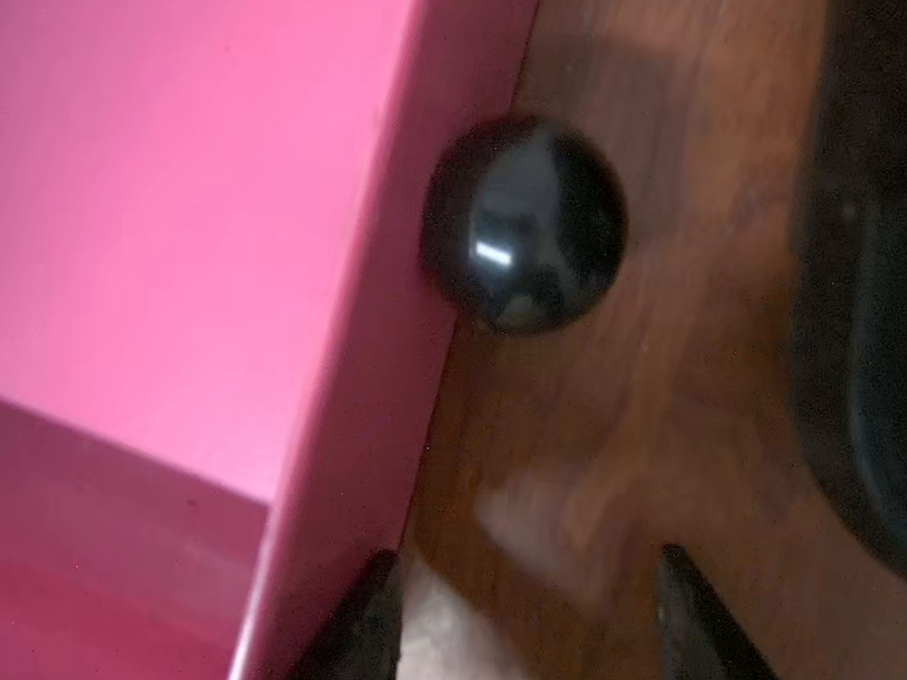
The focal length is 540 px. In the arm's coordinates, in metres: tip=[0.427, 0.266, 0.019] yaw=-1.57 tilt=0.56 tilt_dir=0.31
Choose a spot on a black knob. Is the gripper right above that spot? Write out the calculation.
Black knob: at (523, 231)
Going straight down, the gripper lands at: (540, 565)
Error right in the image: about 0.003 m
Error up in the image: about 0.053 m
Image right, in the arm's axes = (cos(yaw), sin(yaw)) = (cos(-1.57), sin(-1.57)) = (0.001, -1.000)
Image up, in the arm's axes = (-sin(yaw), cos(yaw)) = (1.000, 0.001)
Move = error right * image right + error up * image up = 0.003 * (0.001, -1.000) + 0.053 * (1.000, 0.001) = (0.053, -0.003) m
New position = tip + move = (0.427, 0.266) + (0.053, -0.003) = (0.480, 0.263) m
Distance to move = sqrt(0.053^2 + (-0.003)^2) = 0.053 m
Lined up (within 0.02 m)? 0.053 >= 0.02, so no
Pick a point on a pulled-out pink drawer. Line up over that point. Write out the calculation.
Pulled-out pink drawer: at (155, 30)
Going straight down, the gripper lands at: (540, 565)
Error right in the image: about -0.086 m
Error up in the image: about 0.100 m
Image right, in the arm's axes = (cos(yaw), sin(yaw)) = (cos(-1.57), sin(-1.57)) = (0.001, -1.000)
Image up, in the arm's axes = (-sin(yaw), cos(yaw)) = (1.000, 0.001)
Move = error right * image right + error up * image up = -0.086 * (0.001, -1.000) + 0.100 * (1.000, 0.001) = (0.100, 0.086) m
New position = tip + move = (0.427, 0.266) + (0.100, 0.086) = (0.527, 0.352) m
Distance to move = sqrt(0.100^2 + 0.086^2) = 0.132 m
Lined up already (within 0.02 m)? 0.132 >= 0.02, so no
